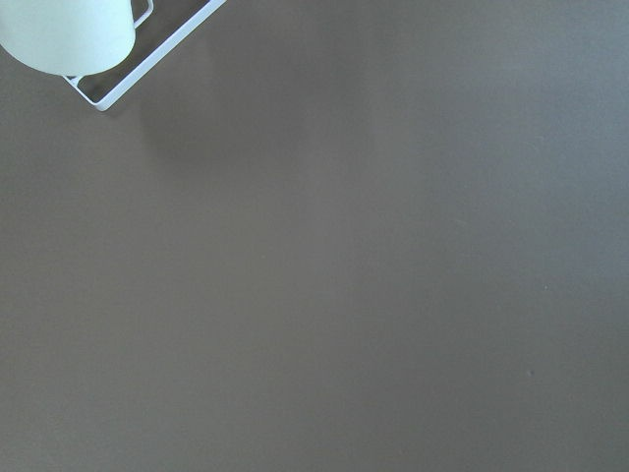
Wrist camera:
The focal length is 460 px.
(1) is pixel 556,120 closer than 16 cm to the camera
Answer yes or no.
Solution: No
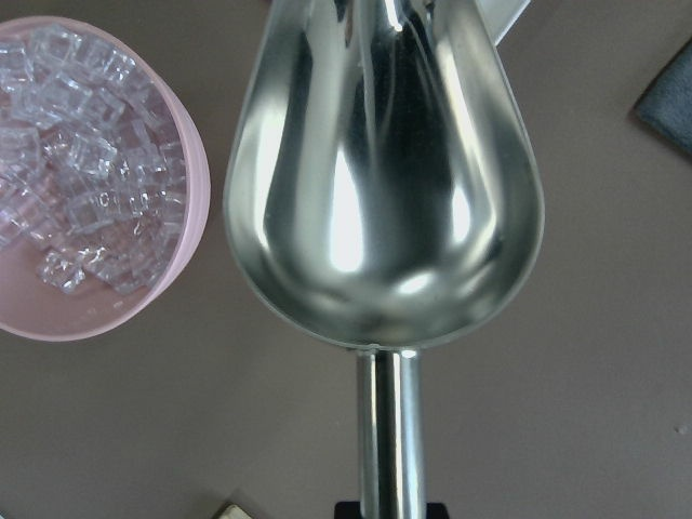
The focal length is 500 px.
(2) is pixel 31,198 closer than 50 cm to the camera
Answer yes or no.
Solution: Yes
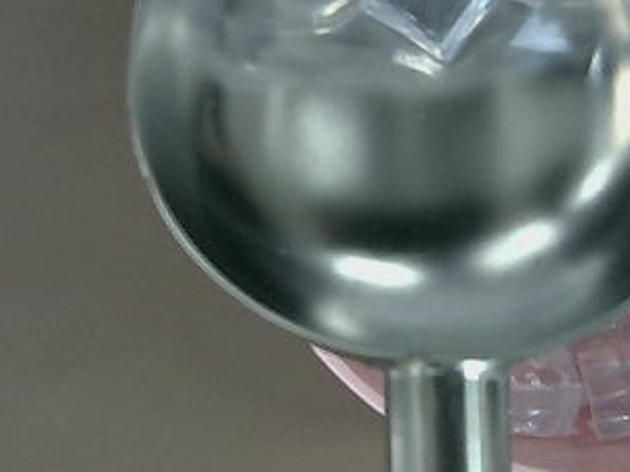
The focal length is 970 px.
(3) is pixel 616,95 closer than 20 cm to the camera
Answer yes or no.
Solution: Yes
